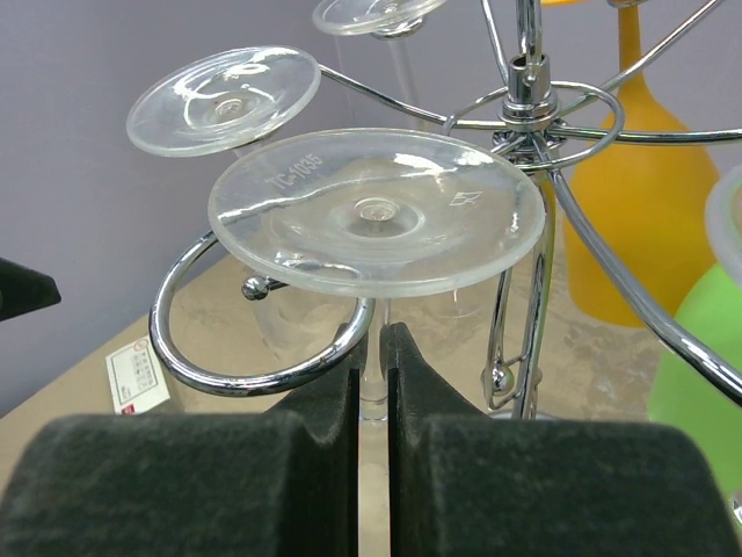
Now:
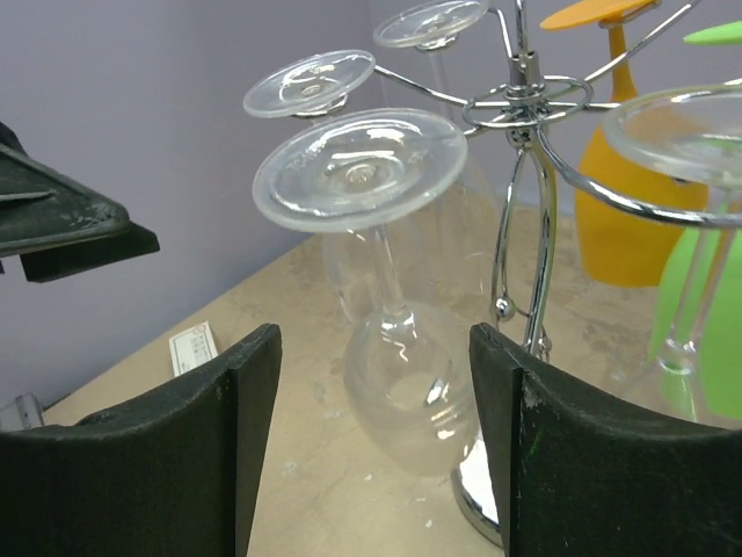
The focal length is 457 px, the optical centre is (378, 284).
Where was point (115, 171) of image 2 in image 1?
[21, 166]
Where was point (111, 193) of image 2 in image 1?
[20, 193]
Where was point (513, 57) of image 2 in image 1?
[514, 62]
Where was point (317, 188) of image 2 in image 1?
moved
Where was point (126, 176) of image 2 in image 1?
[37, 173]
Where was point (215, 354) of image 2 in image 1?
[158, 377]
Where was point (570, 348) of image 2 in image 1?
[553, 357]
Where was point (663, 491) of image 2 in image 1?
on the gripper
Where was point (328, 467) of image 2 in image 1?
hidden
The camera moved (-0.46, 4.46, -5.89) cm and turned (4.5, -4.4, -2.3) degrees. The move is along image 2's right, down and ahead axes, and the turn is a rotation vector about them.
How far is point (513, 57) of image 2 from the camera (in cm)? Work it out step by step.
Match in image 1: (514, 62)
Lens distortion: small
Corrected for the turn = (514, 62) rotated by (-4.5, 4.4, 2.3) degrees = (556, 106)
Disparity in y = 106 - 57 = 49 px
Pixels from centre = 106 - 284 = -178 px
Depth = (focal length * move down - pixels from centre * move ahead) / disparity = (457 * 4.46 - (-178) * (-5.89)) / 49 = (2038.22 - 1048.42) / 49 = 989.8 / 49 = 20.2 cm
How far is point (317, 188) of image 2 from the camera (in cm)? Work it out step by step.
Match in image 1: it moved, so can't triangulate
Depth ~ 14.3 cm
